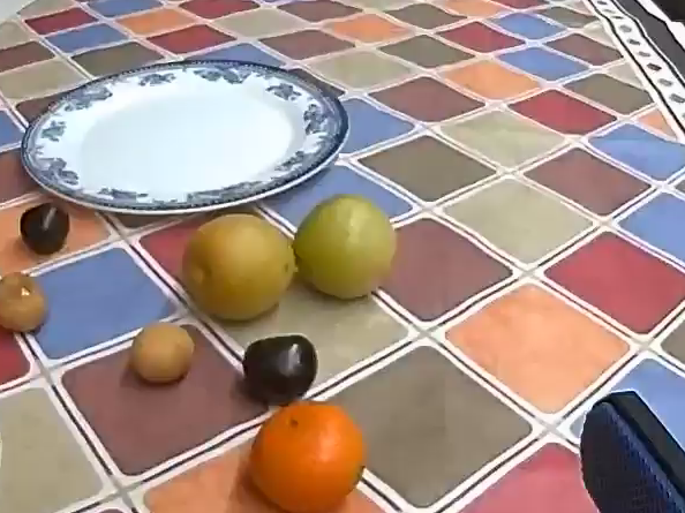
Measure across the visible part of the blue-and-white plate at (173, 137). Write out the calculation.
Physical size ≈ 21.8 cm
Opposite edges: (21, 156), (346, 118)
Apparent size = √((346 − 21)² + (156 − 118)²) = 327 px
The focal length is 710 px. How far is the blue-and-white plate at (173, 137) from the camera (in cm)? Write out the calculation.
Distance = focal length × physical size ÷ apparent size = 710 × 21.8 ÷ 327 = 47.3 cm
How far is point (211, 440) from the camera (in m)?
0.267
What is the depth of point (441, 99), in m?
0.543
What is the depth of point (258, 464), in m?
0.233
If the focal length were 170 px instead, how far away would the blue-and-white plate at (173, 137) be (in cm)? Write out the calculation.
Distance = focal length × physical size ÷ apparent size = 170 × 21.8 ÷ 327 = 11.3 cm
